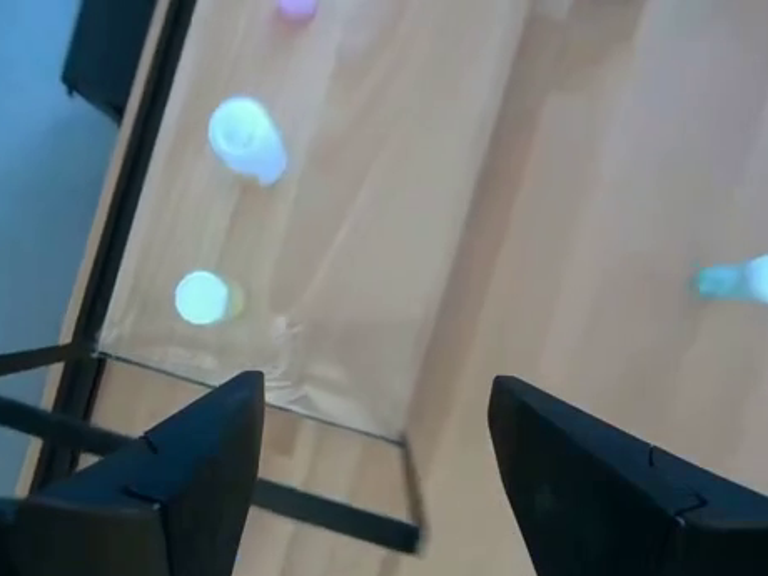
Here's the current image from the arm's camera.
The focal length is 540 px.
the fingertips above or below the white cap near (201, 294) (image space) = below
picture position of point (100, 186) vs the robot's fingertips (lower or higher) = higher
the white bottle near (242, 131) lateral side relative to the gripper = left
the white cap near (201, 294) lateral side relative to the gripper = left
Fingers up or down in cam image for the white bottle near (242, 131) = up
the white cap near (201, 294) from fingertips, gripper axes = left 7.6 cm, down 3.2 cm and forward 16.0 cm
